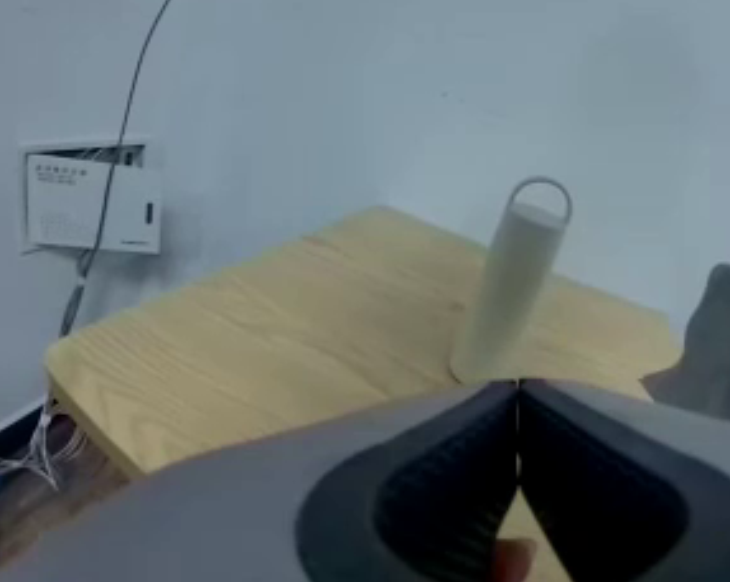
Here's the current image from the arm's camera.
### Measure the pale cylinder at pixel column 520, row 278 to the spot at pixel column 166, row 257, straight line. In cm, please. Leave out the unit.
101.5

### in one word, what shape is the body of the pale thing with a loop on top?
cylinder

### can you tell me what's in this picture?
a gripper with dark pads is in front of a light wooden table with a pale bottle-like cylinder with a loop on top, next to a plain wall with an open panel box and some cables.

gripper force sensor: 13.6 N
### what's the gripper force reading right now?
13.6 N

### Camera-to-spot at pixel column 413, row 181 range? In cm, please. Leave out the unit.
72.4

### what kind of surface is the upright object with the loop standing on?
a light wooden tabletop

